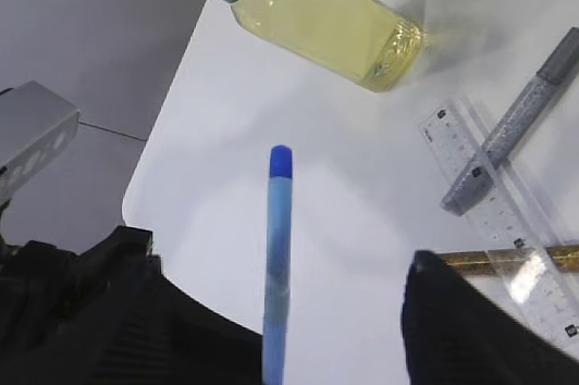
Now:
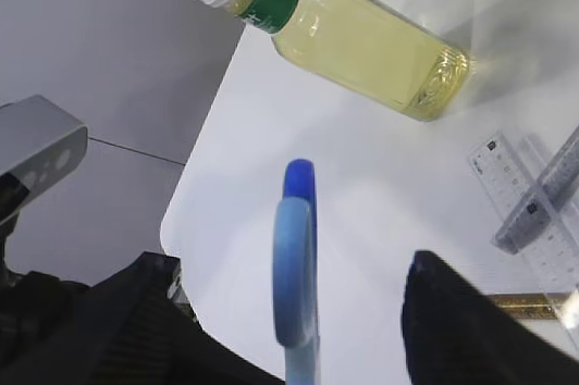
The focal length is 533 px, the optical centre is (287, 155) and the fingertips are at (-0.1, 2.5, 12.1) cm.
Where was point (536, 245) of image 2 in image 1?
[479, 206]
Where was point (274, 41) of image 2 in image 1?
[234, 11]
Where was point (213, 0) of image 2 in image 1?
out of view
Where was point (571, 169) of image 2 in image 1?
[513, 134]
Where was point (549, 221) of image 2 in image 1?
[491, 183]
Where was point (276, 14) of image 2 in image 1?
out of view
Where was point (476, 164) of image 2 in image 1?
[426, 132]
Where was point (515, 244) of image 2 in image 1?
[460, 206]
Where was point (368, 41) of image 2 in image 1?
[325, 12]
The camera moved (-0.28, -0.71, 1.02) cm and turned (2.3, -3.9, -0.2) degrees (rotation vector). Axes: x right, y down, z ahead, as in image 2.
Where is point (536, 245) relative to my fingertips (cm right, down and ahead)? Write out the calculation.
Match in image 1: (479, 206)
Lens distortion: small
With the camera's turn undone = (479, 206) rotated by (-2.3, 3.9, 0.2) degrees = (522, 230)
Parallax in y = 230 − 245 = -15 px
Pixels from centre = 230 − 155 = 75 px
Depth = (focal length × move down − pixels from centre × move ahead) / parallax = (533 × (-0.71) − 75 × 1.02) / (-15) = (-378.43 − 76.5) / (-15) = -454.93 / (-15) = 30.3 cm
Right of the camera ≈ 14.0 cm
Down from the camera ≈ 5.0 cm
Offset = (right, down, depth) − fingertips = (14.0, 5.0, 30.3) − (-0.1, 2.5, 12.1) = (14.1, 2.5, 18.2) cm
Between the fingers? no
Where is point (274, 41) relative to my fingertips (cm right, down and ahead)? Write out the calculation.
Match in image 1: (234, 11)
Lens distortion: small
With the camera's turn undone = (234, 11) rotated by (-2.3, 3.9, 0.2) degrees = (271, 34)
Parallax in y = 34 − 41 = -7 px, too small to triangulate
Estimated depth ≈ 34.8 cm
Right of the camera = (x − centre x) × depth / focal length = (274 − 287) × 34.8 / 533 = -0.8 cm
Down from the camera = (y − centre y) × depth / focal length = (41 − 155) × 34.8 / 533 = -7.4 cm
Offset = (right, down, depth) − fingertips = (-0.8, -7.4, 34.8) − (-0.1, 2.5, 12.1) = (-0.7, -9.9, 22.7) cm
Between the fingers? no
